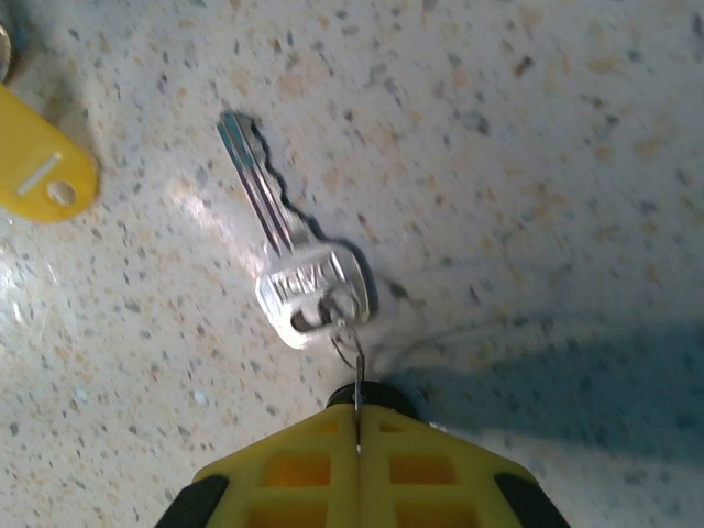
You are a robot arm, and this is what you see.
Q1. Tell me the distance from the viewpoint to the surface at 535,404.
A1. 9.0 centimeters.

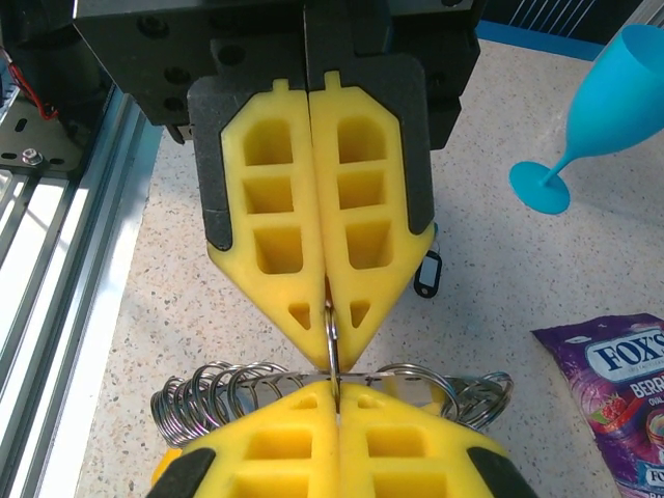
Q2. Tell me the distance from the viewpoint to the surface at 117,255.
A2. 31.9 centimeters.

